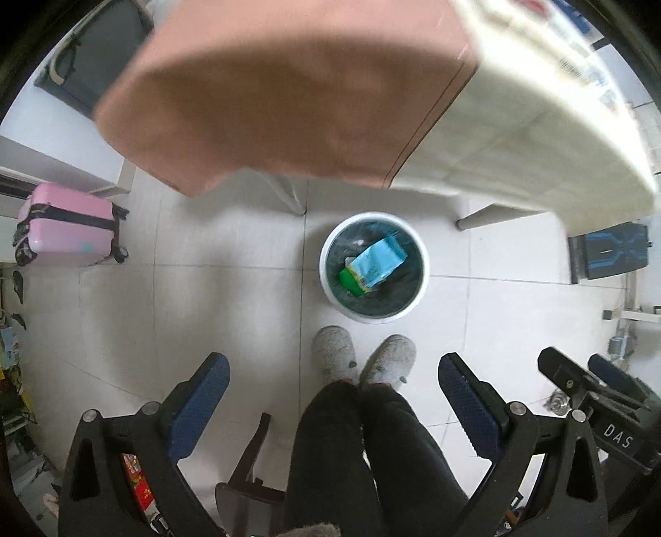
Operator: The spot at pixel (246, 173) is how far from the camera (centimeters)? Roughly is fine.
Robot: ~80 centimeters
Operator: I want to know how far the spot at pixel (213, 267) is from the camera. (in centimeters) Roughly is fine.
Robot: ~80 centimeters
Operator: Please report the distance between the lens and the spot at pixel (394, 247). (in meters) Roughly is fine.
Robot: ~0.61 meters
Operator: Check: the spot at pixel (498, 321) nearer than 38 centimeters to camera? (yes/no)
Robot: No
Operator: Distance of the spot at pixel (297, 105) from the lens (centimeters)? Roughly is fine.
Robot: ~18 centimeters
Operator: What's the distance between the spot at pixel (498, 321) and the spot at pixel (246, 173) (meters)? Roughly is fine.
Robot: ~1.08 meters
